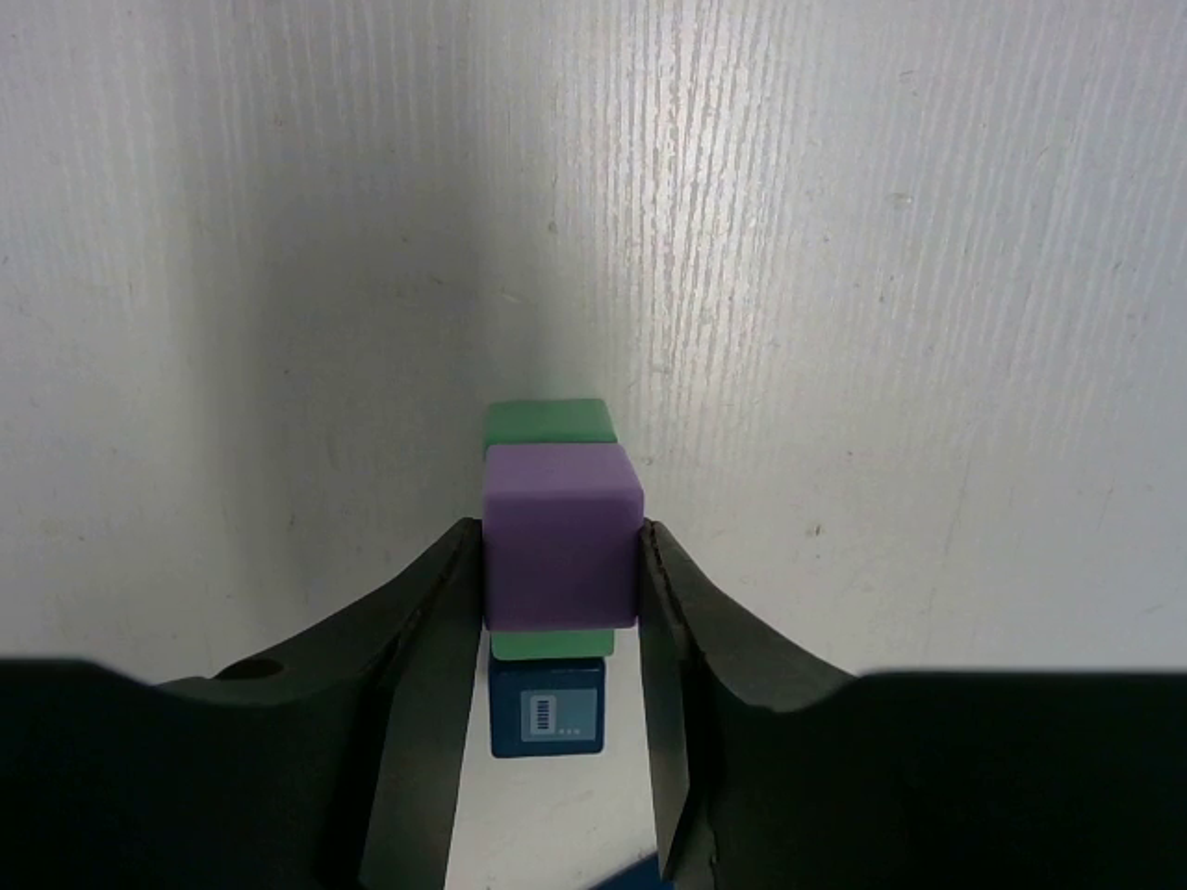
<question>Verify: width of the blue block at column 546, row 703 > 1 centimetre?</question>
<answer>yes</answer>
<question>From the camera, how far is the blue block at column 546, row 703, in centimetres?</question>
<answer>18.4 centimetres</answer>
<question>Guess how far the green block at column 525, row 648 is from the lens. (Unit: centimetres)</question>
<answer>17.8 centimetres</answer>
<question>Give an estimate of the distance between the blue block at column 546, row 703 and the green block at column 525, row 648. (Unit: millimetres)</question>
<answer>18 millimetres</answer>
